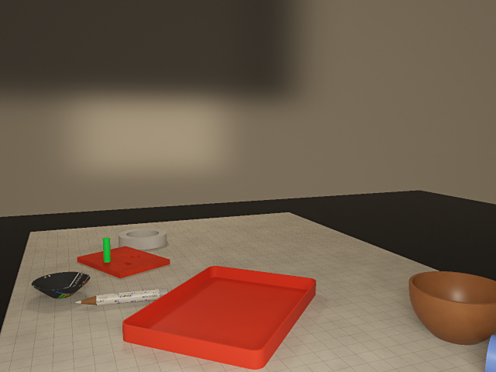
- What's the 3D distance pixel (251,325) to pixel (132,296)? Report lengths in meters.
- 0.206 m.
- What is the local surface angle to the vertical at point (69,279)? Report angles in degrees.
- 48 deg.
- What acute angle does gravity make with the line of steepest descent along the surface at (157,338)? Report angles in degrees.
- 0 deg.
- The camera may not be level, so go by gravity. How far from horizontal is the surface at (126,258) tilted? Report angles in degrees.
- 0 deg.
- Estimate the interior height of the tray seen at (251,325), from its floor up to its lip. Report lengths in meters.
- 0.021 m.
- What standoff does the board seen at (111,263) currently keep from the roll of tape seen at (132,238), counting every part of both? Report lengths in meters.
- 0.011 m.
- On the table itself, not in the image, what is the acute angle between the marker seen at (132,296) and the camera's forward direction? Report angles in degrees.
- 73 deg.
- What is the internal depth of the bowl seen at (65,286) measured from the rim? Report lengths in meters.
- 0.019 m.
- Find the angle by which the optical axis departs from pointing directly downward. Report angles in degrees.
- 82 deg.
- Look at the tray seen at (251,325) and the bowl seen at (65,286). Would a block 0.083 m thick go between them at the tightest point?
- Yes.
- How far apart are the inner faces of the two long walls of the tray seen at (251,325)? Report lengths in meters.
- 0.196 m.
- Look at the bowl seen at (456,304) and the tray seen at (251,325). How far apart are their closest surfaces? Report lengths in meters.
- 0.152 m.
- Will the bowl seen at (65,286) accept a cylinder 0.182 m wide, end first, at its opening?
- No.
